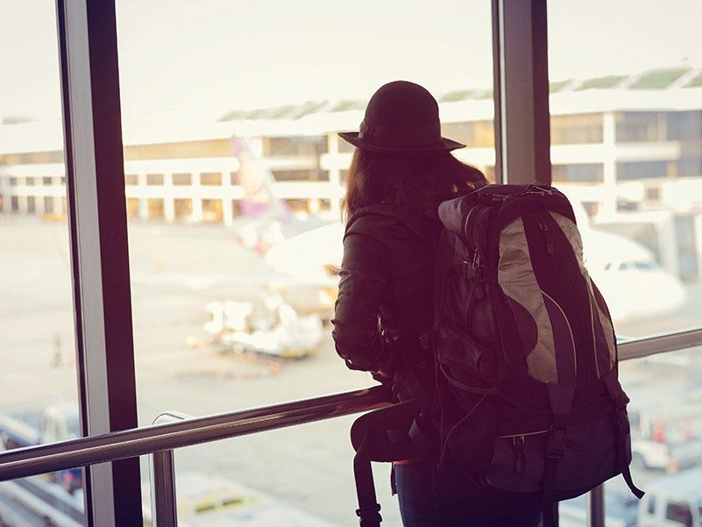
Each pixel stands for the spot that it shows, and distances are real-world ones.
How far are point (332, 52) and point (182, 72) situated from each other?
737 mm

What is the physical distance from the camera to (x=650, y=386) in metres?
10.2

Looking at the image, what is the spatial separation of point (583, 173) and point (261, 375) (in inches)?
203

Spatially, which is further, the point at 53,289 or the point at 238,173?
the point at 238,173

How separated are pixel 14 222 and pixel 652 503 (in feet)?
19.0

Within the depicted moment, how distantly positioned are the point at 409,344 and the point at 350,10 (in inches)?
81.1

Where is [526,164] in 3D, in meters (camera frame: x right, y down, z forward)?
(0.53, -0.30, 2.39)

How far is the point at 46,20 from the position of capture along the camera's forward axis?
183 centimetres

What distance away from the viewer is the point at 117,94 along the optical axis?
5.64 feet

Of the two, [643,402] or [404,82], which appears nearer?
[404,82]

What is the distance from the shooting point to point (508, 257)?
1.27 metres

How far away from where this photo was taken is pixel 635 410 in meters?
7.40

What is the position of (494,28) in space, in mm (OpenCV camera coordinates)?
(446, -729, 2475)

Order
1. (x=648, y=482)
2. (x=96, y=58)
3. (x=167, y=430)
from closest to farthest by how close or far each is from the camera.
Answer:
1. (x=167, y=430)
2. (x=96, y=58)
3. (x=648, y=482)

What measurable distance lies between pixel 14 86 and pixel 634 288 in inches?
294

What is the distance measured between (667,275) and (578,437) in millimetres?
7512

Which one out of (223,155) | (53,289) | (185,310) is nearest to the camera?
(53,289)

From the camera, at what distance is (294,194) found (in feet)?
10.5

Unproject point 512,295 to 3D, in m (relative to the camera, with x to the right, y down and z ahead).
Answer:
(0.26, 0.05, 1.26)

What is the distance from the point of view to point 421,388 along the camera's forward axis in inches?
57.5

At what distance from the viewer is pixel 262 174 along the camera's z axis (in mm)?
3754

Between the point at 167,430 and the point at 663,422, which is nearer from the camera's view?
the point at 167,430

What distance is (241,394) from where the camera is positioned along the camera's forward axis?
8.45 meters
